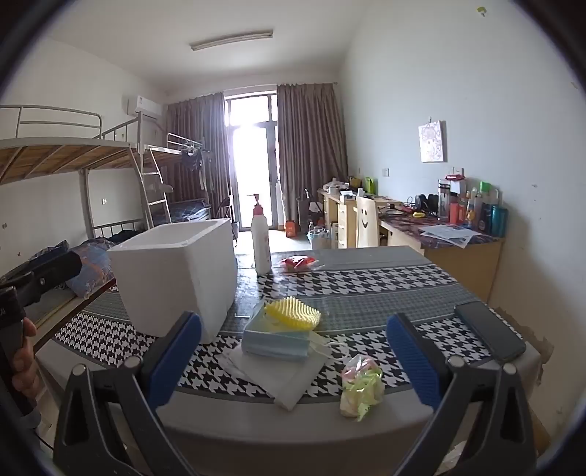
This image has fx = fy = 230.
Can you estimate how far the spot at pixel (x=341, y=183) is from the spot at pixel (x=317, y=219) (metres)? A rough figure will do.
Around 0.7 m

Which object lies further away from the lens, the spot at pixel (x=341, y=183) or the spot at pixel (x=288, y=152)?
The spot at pixel (x=288, y=152)

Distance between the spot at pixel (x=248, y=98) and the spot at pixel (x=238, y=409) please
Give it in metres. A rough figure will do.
Around 4.5 m

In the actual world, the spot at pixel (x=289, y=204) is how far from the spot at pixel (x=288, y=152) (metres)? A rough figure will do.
Around 0.9 m

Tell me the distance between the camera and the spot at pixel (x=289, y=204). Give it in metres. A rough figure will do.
Around 3.9 m

